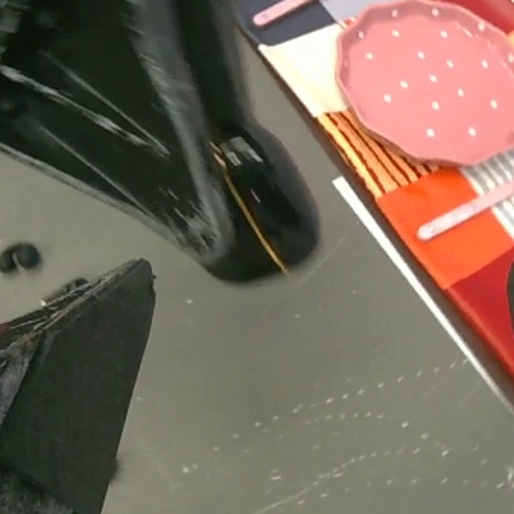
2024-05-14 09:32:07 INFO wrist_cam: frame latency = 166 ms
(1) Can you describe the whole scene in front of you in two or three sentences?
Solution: A pink plate with a wavy rim sits on a colourful patchwork mat at the upper right, with pale pink utensil handles beside it. The rest of the surface is grey with scattered light specks and a white line running near the mat. Dark gripper parts fill much of the left side of the view.
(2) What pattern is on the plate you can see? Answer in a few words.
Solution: White polka dots
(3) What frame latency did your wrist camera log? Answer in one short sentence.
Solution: The logged frame latency was 166 ms.
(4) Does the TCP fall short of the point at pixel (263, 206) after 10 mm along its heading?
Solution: yes
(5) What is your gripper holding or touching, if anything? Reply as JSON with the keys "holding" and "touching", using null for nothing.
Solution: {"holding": null, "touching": null}
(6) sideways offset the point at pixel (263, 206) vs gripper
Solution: left by 21 mm
